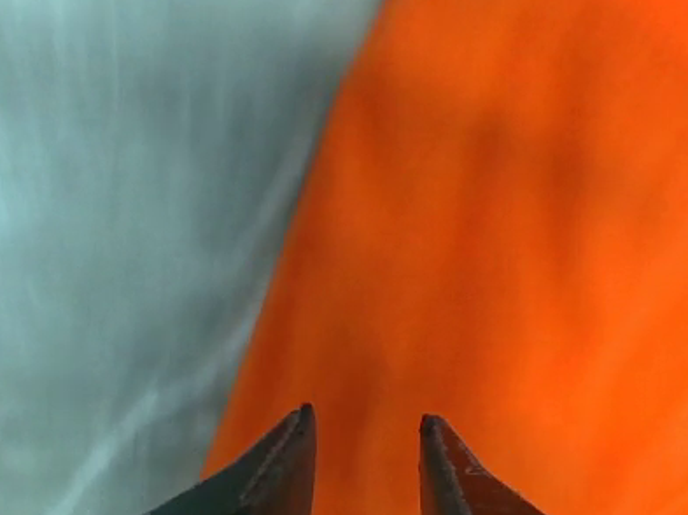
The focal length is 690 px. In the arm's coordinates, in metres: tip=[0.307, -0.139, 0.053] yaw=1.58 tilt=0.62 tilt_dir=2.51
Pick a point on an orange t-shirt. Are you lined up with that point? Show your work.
Orange t-shirt: pixel (624, 226)
Spot straight below the gripper: (313, 359)
Offset right in the picture: about 0.094 m
Offset up in the picture: about 0.030 m
Picture right, in the arm's axes = (cos(yaw), sin(yaw)) = (cos(1.58), sin(1.58)) = (-0.009, 1.000)
Picture up, in the arm's axes = (-sin(yaw), cos(yaw)) = (-1.000, -0.009)
Move = offset right * picture right + offset up * picture up = 0.094 * (-0.009, 1.000) + 0.030 * (-1.000, -0.009) = (-0.031, 0.094) m
Target = tip + move = (0.307, -0.139) + (-0.031, 0.094) = (0.276, -0.045) m
Distance to move = sqrt((-0.031)^2 + 0.094^2) = 0.099 m
Lined up (within 0.02 m)? 0.099 >= 0.02, so no
